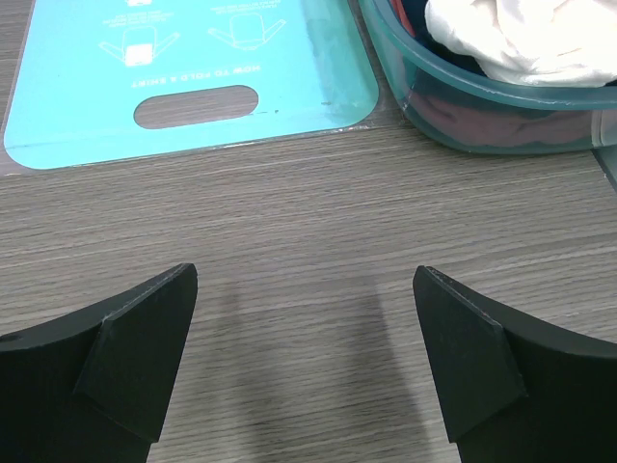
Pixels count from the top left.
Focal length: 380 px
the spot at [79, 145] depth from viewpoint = 24.2 cm
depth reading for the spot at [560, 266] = 20.3 cm
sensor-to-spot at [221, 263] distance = 20.5 cm
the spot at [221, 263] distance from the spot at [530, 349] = 16.1 cm
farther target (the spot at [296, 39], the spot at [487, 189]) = the spot at [296, 39]
